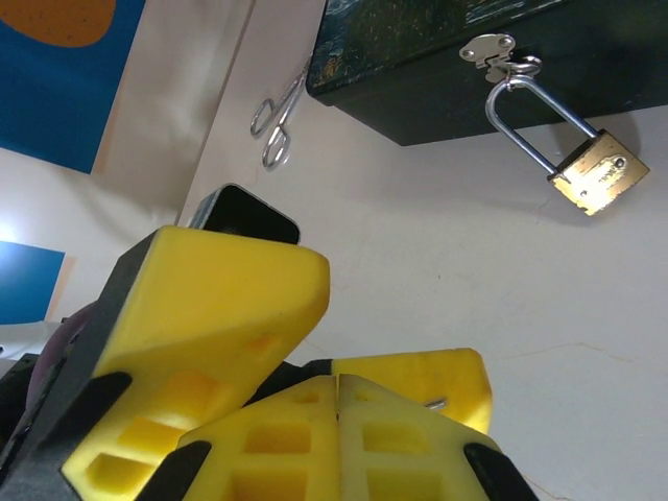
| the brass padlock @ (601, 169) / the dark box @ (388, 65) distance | 10.6 centimeters |
